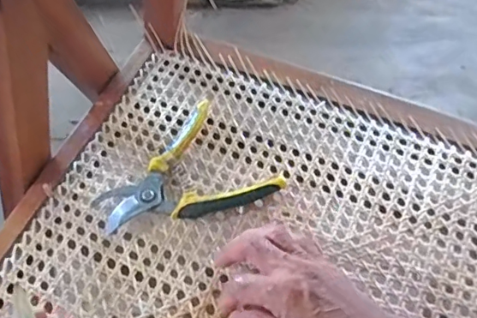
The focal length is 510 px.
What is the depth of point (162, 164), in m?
0.533
